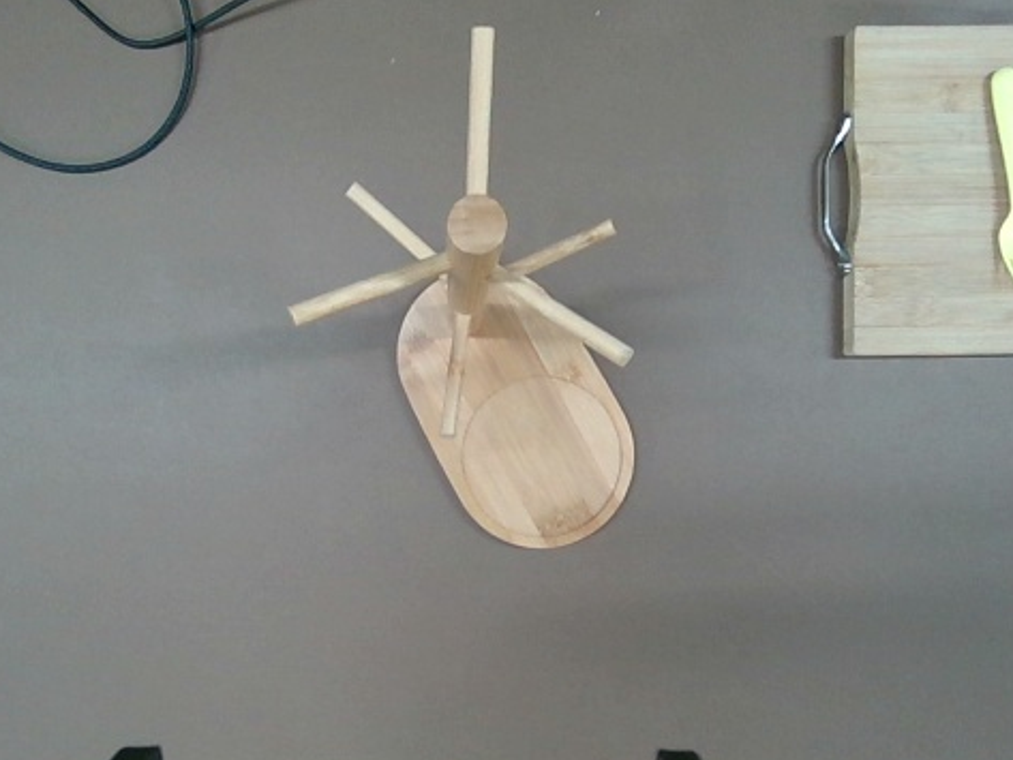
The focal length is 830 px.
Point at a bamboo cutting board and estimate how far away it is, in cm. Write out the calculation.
Location: (928, 287)
Endpoints: (991, 26), (991, 354)
Size in pixels = 354 - 26 = 328 px
True size ≈ 23.8 cm
Depth = focal length · true size / size in pixels = 830 · 23.8 / 328 = 60.2 cm
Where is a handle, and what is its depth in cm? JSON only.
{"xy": [1007, 88], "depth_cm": 59.7}
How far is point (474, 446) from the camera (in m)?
0.617
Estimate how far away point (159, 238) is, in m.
0.613
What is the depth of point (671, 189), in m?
0.619
